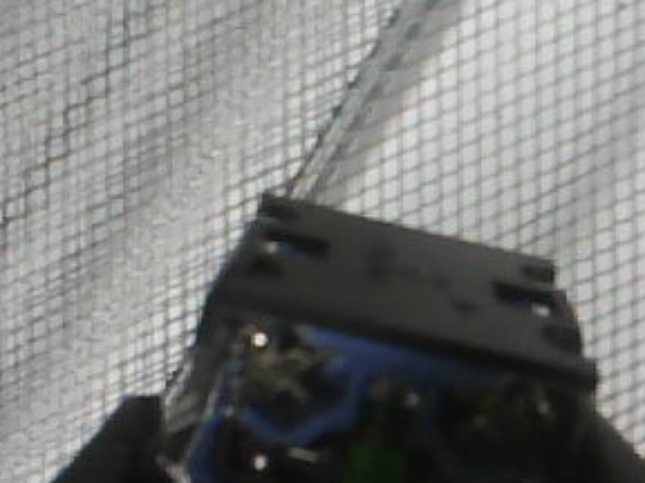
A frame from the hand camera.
Prompt: Give the depth of the point at column 5, row 213 relative to the camera.
[a] 27 centimeters
[b] 17 centimeters
Response: a

Prompt: Please give distance of the point at column 5, row 213 from the point at column 563, row 222.
[a] 46 centimeters
[b] 20 centimeters
[c] 14 centimeters
[d] 31 centimeters
Response: c

Prompt: Is it the case that the point at column 66, row 124 is closer to the camera than the point at column 332, row 372?
[a] Yes
[b] No
Response: b

Prompt: Check whether the point at column 496, row 68 lies at a greater depth than the point at column 287, row 294.
[a] Yes
[b] No
Response: a

Prompt: Report the point-to-point distance between the point at column 287, row 294 and the point at column 39, row 374.
[a] 39 centimeters
[b] 18 centimeters
Response: b

Prompt: Measure how far the point at column 496, row 68 and the point at column 66, row 124 are from each other.
[a] 5 centimeters
[b] 11 centimeters
[c] 22 centimeters
Response: b

